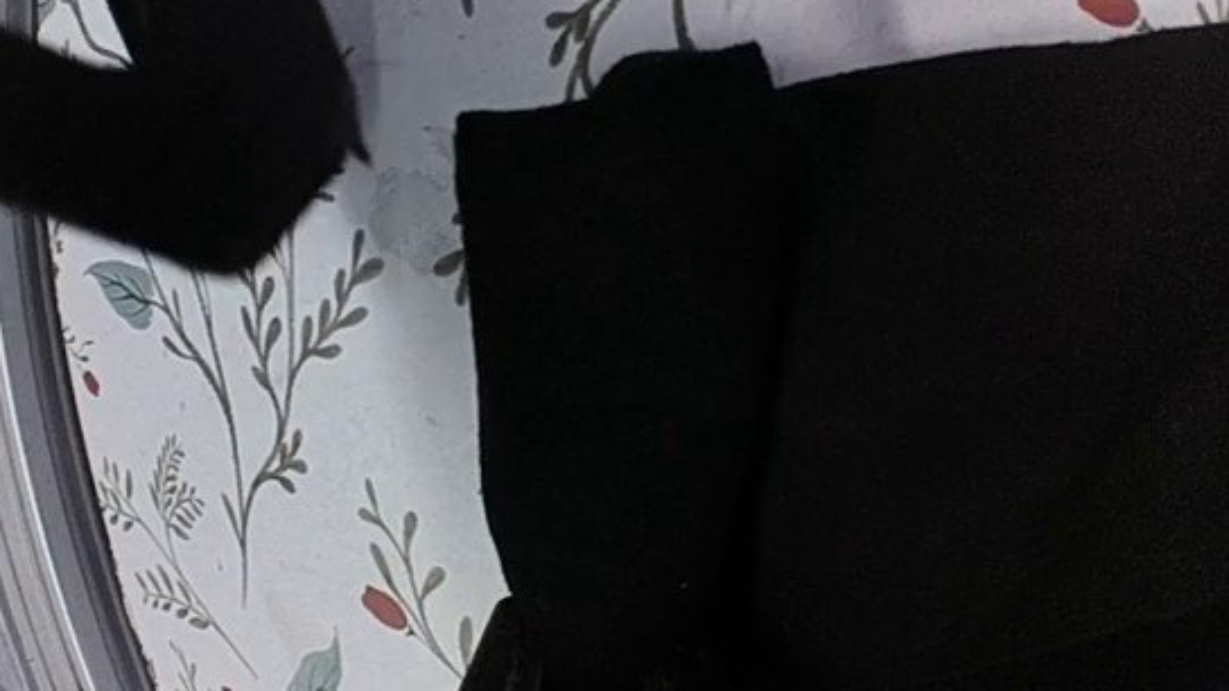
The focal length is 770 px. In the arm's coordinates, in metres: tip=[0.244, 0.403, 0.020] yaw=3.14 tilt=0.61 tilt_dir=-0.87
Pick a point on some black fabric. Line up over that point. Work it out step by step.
Black fabric: pixel (893, 375)
Where the gripper would land: (594, 627)
Gap right in the image ≈ 0.037 m
Gap up in the image ≈ 0.034 m
Image right, in the arm's axes = (cos(yaw), sin(yaw)) = (cos(3.14), sin(3.14)) = (-1.000, 0.002)
Image up, in the arm's axes = (-sin(yaw), cos(yaw)) = (-0.002, -1.000)
Move = gap right × image right + gap up × image up = 0.037 × (-1.000, 0.002) + 0.034 × (-0.002, -1.000) = (-0.037, -0.034) m
New position = tip + move = (0.244, 0.403) + (-0.037, -0.034) = (0.207, 0.369) m
Length of the move = √((-0.037)² + (-0.034)²) = 0.050 m
Lined up before moving (within 0.02 m)? 0.050 ≥ 0.02, so no
